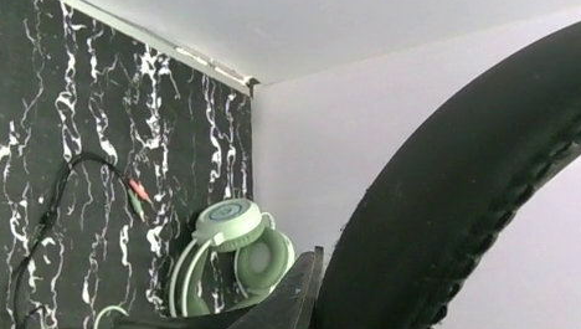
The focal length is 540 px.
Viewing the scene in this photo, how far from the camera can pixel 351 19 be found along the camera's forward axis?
2.789ft

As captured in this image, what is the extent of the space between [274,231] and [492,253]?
1.133 ft

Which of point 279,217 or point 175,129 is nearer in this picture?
point 175,129

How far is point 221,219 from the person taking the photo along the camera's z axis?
0.81m

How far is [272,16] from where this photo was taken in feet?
2.76

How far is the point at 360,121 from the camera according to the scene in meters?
0.95

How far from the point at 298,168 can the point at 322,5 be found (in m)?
0.31

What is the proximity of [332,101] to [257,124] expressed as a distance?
159 millimetres

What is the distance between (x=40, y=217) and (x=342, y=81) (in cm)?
56.2

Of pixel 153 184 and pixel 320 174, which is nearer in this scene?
pixel 153 184

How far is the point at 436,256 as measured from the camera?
0.07 meters

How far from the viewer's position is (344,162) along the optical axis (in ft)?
3.12

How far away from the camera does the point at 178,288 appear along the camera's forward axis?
768 millimetres

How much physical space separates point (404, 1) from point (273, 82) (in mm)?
339

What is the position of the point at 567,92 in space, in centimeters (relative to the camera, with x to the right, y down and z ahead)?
(3.8, -1.0, 7.1)

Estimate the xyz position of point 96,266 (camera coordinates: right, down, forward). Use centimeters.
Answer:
(-23.8, 12.6, 68.3)

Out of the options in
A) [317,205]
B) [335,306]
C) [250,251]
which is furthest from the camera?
[317,205]

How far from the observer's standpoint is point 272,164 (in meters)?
1.03

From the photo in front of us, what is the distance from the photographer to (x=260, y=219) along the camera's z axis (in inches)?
32.25

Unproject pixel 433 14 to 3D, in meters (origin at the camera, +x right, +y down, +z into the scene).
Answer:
(0.226, -0.235, 0.837)

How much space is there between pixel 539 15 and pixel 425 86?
210mm

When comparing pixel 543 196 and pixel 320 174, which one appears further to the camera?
pixel 320 174

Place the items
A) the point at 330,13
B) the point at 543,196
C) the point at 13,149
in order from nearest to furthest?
the point at 13,149 < the point at 543,196 < the point at 330,13
